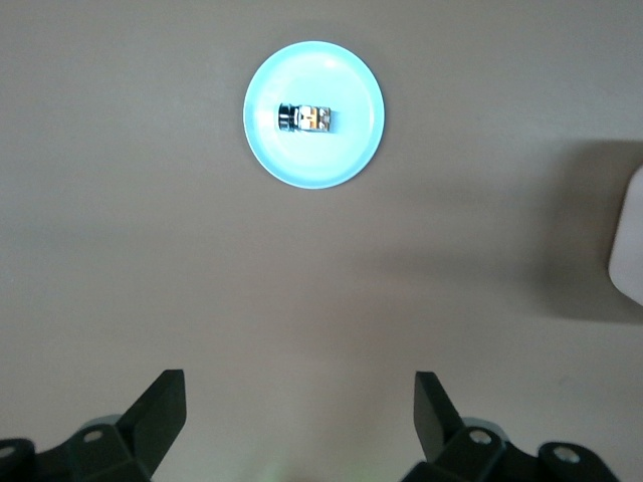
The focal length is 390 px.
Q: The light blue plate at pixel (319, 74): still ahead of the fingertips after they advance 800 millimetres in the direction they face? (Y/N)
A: N
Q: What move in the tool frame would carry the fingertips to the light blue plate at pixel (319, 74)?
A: 3 millimetres to the right / 254 millimetres up / 367 millimetres forward
